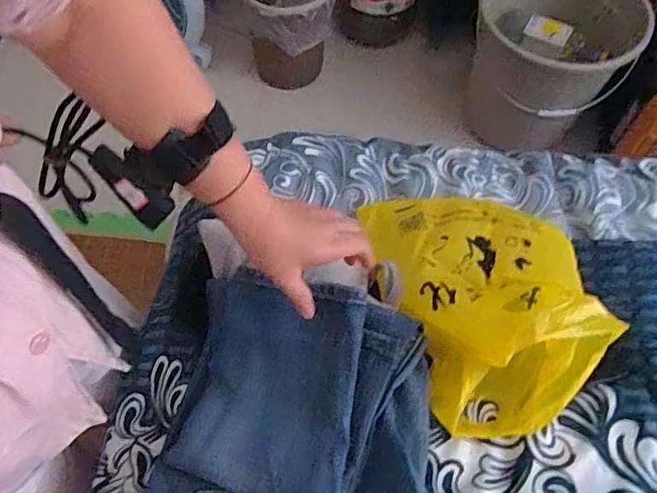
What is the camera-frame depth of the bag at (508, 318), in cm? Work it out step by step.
Edges: (431, 197), (532, 434)
Physical size across the view ≈ 26.0 cm
Size in pixels = √((532 − 431)² + (434 − 197)²) = 258 px
Focal length ≈ 550 px
Distance from the camera = focal length × physical size ÷ size in pixels = 550 × 26.0 ÷ 258 = 55.4 cm
